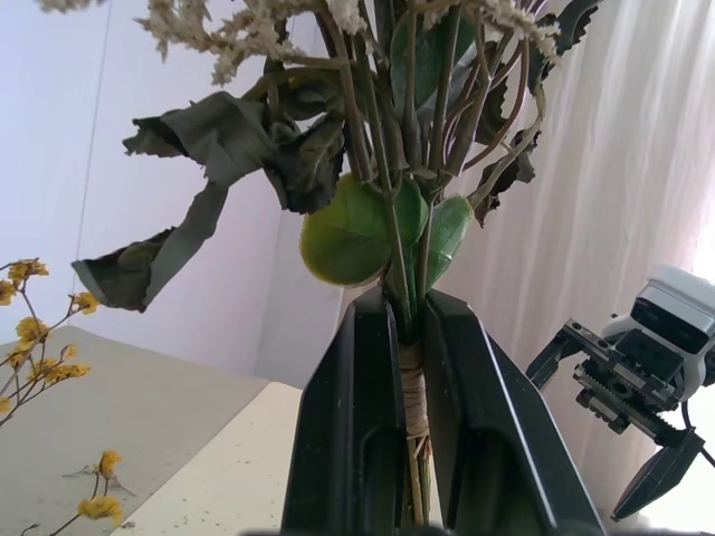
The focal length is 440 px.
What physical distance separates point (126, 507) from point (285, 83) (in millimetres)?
458

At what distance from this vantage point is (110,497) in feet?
1.355

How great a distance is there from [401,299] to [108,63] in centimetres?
82.9

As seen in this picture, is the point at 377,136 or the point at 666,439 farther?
the point at 666,439

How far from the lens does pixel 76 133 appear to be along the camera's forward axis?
693mm

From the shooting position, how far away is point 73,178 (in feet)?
2.316

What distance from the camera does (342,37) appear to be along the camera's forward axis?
7.6 cm

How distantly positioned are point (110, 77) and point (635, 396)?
844 millimetres

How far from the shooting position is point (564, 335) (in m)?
0.267

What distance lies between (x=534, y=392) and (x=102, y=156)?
2.812 feet

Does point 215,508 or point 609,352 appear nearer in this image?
point 609,352

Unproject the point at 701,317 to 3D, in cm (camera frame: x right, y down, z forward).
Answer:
(19.1, 2.7, 24.2)

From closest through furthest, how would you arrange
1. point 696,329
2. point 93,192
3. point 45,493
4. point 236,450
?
point 696,329
point 45,493
point 236,450
point 93,192

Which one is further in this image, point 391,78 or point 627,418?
point 627,418

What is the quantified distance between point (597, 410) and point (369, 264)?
24.8 centimetres

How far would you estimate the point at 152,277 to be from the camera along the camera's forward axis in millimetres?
85

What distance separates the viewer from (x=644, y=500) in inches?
8.51

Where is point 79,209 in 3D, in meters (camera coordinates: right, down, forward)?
(-0.464, -0.102, 0.730)

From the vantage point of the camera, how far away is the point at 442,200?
97 millimetres

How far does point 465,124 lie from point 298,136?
0.035 m

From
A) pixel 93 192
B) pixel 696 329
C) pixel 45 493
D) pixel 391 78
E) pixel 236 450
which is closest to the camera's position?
pixel 391 78

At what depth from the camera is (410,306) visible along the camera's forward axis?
0.306 ft

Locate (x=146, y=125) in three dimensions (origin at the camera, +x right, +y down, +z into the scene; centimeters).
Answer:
(-3.8, -2.6, 7.9)
